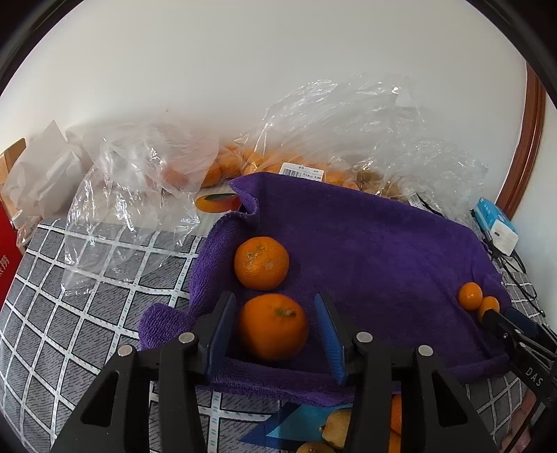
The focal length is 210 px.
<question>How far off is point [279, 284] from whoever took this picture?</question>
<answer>6.4 in.</answer>
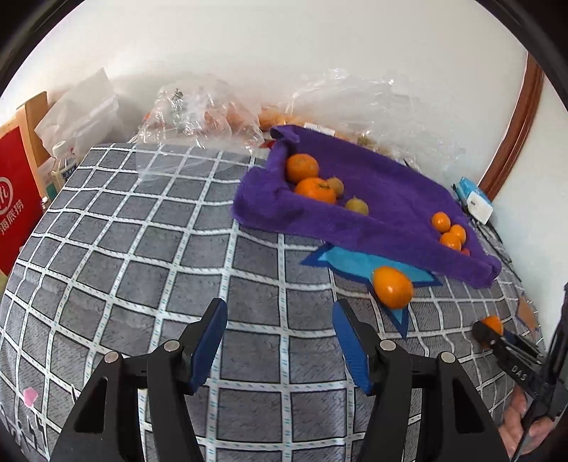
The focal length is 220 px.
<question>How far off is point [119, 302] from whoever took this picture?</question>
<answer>4.7 in.</answer>
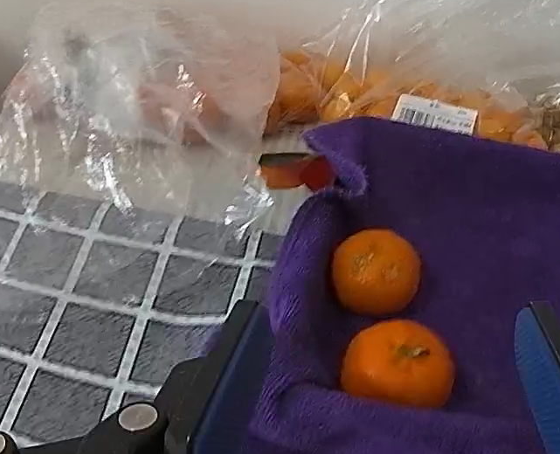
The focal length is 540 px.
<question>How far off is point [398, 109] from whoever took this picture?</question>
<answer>14.0 in.</answer>
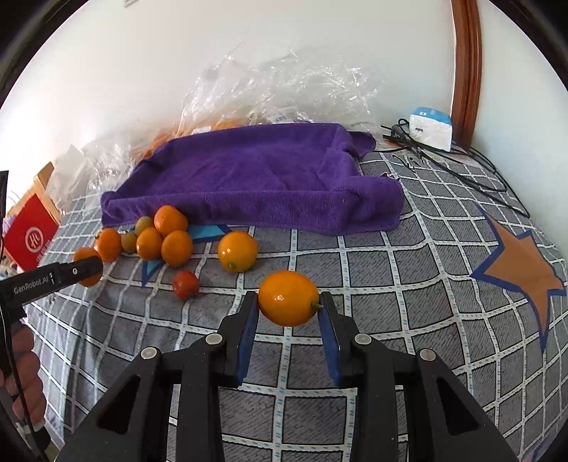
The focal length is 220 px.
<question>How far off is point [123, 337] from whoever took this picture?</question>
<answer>5.5 in.</answer>
